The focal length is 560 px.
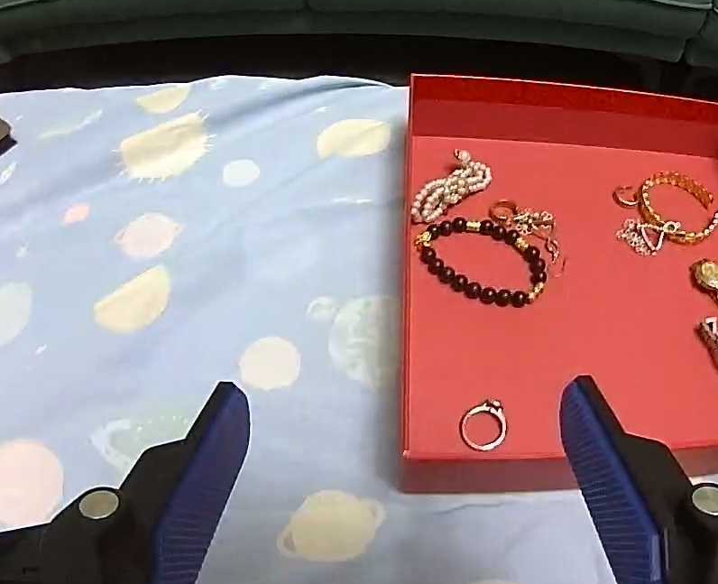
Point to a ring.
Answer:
(484, 424)

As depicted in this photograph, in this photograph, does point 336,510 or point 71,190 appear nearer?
point 336,510

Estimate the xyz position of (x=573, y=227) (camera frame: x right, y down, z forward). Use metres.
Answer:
(0.126, -0.037, 0.313)

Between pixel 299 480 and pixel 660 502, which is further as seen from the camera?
pixel 299 480

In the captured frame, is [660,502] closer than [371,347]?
Yes

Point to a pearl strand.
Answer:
(450, 190)

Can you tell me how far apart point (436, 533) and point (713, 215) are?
270 mm

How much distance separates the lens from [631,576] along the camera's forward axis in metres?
0.07

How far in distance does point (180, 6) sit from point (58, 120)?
56.6 centimetres

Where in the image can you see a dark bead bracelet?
(482, 263)

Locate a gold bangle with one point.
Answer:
[675,204]

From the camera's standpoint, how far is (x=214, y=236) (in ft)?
1.04

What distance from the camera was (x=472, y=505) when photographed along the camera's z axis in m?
0.22

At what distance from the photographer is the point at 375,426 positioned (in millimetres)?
248

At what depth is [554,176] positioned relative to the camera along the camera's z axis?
0.34m

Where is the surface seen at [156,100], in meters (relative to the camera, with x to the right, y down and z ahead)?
(-0.159, -0.144, 0.394)

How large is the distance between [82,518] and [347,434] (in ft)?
0.59

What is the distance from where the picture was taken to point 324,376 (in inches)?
10.41

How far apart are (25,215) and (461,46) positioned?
106.2cm

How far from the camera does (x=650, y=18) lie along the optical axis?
0.75 meters

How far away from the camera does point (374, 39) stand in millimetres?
1185
